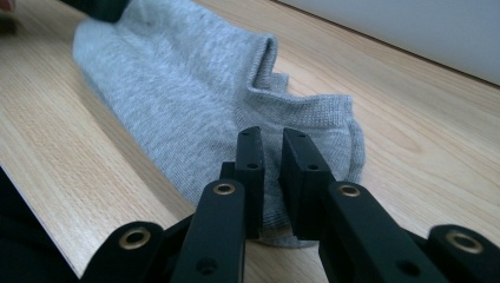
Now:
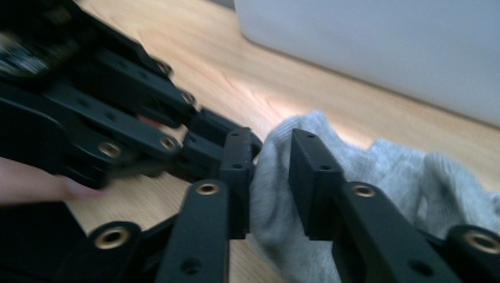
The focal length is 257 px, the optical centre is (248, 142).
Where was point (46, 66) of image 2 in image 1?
moved
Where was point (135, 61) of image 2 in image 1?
moved
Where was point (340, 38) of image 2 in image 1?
out of view
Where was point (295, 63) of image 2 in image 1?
out of view
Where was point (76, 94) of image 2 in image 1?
moved
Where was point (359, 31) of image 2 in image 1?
out of view
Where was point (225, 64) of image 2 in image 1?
out of view
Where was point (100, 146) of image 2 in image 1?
moved
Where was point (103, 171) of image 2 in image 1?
moved
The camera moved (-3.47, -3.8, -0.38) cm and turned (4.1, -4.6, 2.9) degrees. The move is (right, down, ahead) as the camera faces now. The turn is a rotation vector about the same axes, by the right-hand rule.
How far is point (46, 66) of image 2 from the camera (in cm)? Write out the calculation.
Same point in image 1: it moved, so can't triangulate
Depth ≈ 9.5 cm
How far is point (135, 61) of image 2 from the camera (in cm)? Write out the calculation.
Same point in image 1: it moved, so can't triangulate
Depth ≈ 12.7 cm
